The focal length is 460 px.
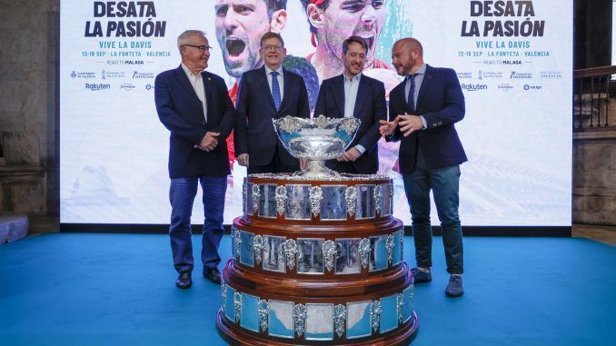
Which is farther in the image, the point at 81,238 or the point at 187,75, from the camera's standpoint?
the point at 81,238

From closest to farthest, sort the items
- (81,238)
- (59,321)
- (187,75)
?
1. (59,321)
2. (187,75)
3. (81,238)

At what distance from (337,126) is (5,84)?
17.5 ft

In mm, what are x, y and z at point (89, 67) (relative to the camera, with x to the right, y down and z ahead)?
(-2303, -1111, 4809)

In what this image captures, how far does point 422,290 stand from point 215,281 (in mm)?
1246

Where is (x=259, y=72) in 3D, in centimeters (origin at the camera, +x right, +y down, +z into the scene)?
(-31, -64, 290)

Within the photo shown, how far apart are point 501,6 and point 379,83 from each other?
262cm

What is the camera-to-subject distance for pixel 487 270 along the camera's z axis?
10.5ft

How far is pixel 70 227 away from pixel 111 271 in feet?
6.87

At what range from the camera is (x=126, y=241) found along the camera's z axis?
4.33 m

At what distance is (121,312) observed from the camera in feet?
7.39

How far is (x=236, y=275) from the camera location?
75.9 inches

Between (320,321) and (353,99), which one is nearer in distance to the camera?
(320,321)

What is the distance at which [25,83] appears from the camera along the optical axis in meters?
5.55

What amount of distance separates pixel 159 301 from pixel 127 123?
287cm

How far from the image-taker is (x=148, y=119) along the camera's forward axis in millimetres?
4770

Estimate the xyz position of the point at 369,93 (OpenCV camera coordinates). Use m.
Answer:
(0.38, -0.50, 2.83)

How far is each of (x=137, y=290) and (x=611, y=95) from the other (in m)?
7.49

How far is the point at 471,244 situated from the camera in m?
4.24

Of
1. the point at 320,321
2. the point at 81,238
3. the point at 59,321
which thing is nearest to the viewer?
the point at 320,321

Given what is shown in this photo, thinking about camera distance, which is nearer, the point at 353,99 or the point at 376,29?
the point at 353,99

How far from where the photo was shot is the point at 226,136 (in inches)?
110

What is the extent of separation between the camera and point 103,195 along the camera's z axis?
4.82 m
